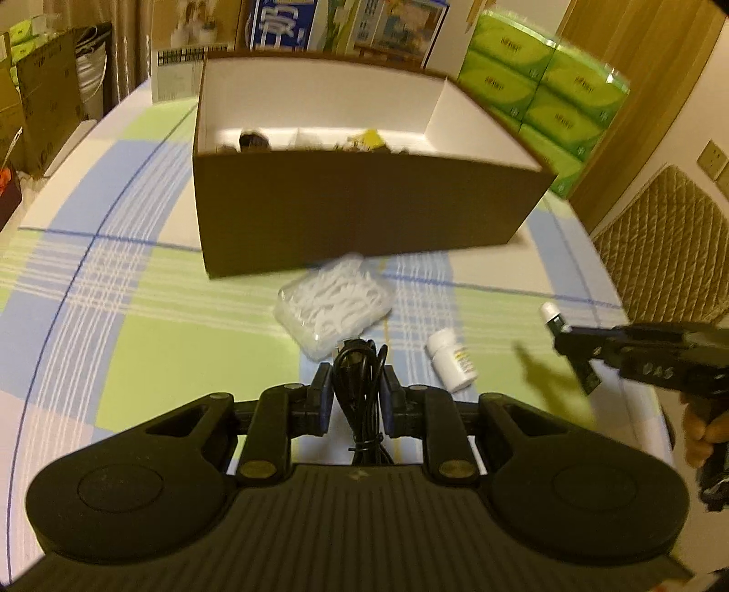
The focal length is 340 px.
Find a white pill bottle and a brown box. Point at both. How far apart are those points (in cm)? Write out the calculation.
White pill bottle: pixel (454, 369), depth ≈ 24.3 cm
Brown box: pixel (467, 183), depth ≈ 27.0 cm
Gap across the image ≈ 15.2 cm
Depth gap = 27.0 - 24.3 = 2.7 cm
Distance = √(gap across the image² + depth gap²) = √(15.2² + 2.7²) = 15.4 cm
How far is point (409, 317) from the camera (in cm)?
29.2
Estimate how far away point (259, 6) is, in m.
0.340
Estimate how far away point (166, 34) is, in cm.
31.8
